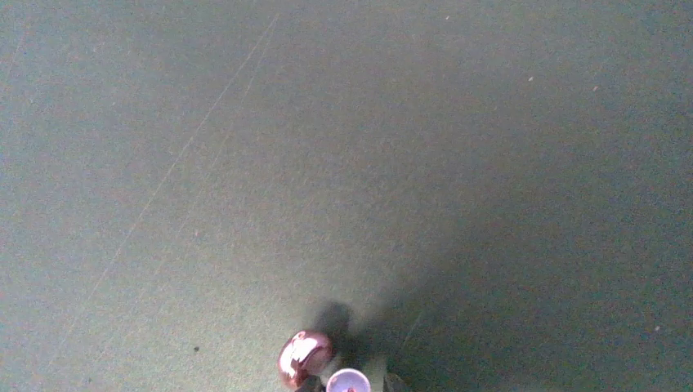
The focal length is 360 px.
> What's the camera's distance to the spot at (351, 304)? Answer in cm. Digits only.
11.6
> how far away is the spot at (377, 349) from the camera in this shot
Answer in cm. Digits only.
11.2
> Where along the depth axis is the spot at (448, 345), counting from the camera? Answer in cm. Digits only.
10.6
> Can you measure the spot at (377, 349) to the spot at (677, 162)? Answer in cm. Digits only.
10.0
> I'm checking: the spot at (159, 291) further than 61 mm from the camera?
yes
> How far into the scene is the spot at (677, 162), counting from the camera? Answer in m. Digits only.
0.095
